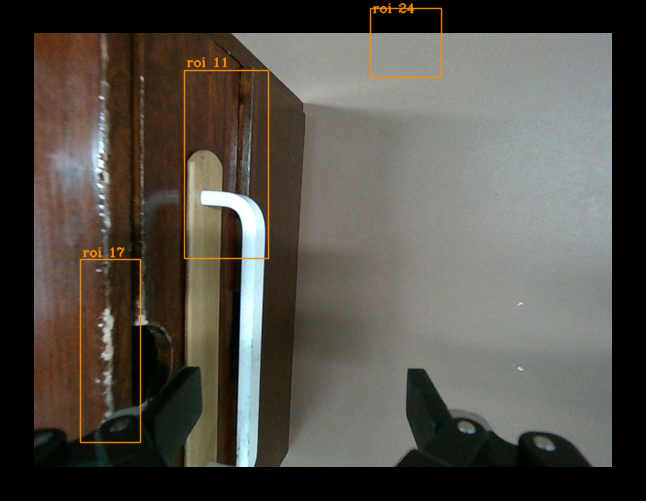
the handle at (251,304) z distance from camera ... 179 millimeters
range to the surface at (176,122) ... 158 millimeters
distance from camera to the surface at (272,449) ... 306 millimeters
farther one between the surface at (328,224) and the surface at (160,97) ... the surface at (328,224)
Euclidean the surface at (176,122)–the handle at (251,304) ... 93 millimeters
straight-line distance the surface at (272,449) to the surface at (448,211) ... 257 millimeters
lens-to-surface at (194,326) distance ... 182 millimeters
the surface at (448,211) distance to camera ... 295 millimeters
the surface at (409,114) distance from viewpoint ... 297 millimeters
